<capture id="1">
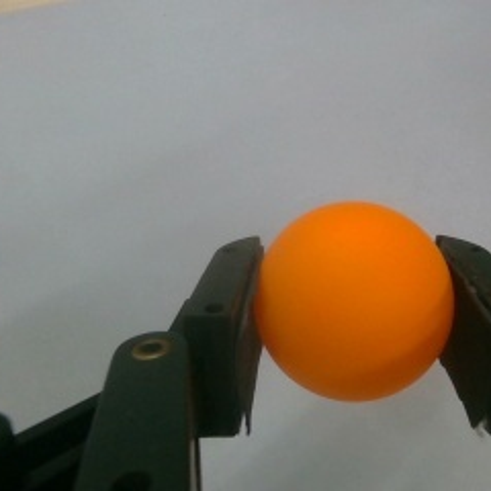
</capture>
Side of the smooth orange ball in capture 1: right.
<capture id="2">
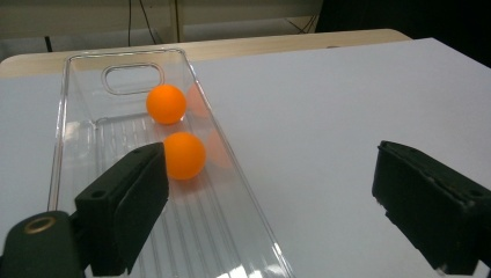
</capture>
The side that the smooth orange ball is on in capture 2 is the left.
